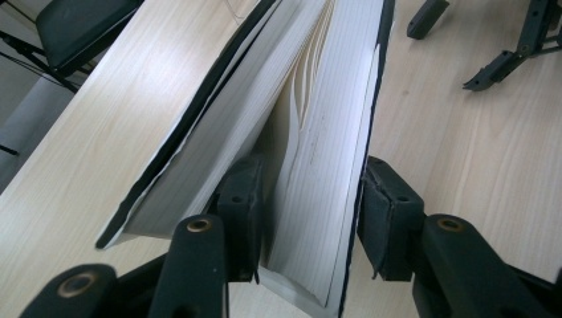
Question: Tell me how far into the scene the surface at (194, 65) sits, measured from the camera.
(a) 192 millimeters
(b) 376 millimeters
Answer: (b) 376 millimeters

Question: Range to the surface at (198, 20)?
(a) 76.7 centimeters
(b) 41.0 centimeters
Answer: (b) 41.0 centimeters

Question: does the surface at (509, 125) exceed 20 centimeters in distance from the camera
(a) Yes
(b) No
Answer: (a) Yes

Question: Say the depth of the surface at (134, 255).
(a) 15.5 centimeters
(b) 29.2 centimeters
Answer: (b) 29.2 centimeters

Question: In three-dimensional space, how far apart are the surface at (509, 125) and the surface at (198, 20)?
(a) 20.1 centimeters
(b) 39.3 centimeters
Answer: (b) 39.3 centimeters

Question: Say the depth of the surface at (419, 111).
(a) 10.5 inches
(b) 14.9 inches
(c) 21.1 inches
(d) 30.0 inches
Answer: (a) 10.5 inches

